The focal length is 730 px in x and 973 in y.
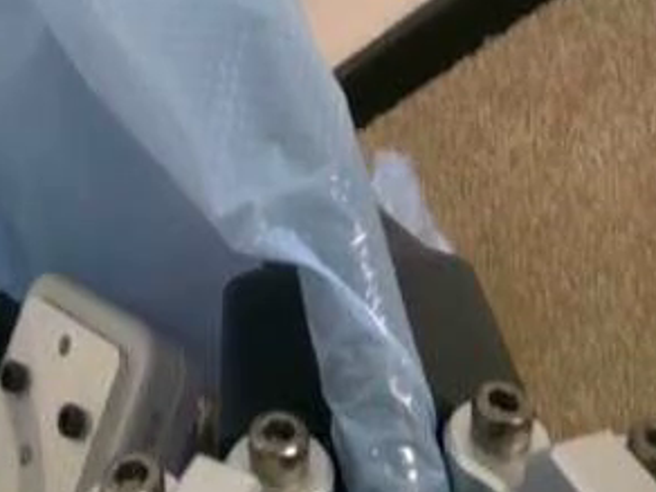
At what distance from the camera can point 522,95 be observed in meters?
0.513

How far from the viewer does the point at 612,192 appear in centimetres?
45.9

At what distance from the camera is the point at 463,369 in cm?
10.1

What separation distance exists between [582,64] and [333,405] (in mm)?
450

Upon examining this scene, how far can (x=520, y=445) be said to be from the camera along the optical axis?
0.091 meters

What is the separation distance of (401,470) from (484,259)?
0.405m

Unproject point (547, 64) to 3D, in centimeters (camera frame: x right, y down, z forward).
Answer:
(14.8, -9.3, 51.2)

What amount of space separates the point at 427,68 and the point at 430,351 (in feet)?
1.490

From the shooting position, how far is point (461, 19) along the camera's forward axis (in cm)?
52.1

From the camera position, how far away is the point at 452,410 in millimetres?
96

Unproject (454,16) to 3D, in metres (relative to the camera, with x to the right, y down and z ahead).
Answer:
(0.087, -0.120, 0.518)

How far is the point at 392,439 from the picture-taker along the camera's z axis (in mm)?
90

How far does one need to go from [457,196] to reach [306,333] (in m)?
0.414

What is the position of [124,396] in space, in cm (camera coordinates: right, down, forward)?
(-4.4, 2.5, 15.6)

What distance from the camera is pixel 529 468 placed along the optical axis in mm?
83

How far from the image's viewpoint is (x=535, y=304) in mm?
457

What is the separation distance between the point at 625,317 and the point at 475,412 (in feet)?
1.201

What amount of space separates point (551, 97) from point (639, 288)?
4.73 inches
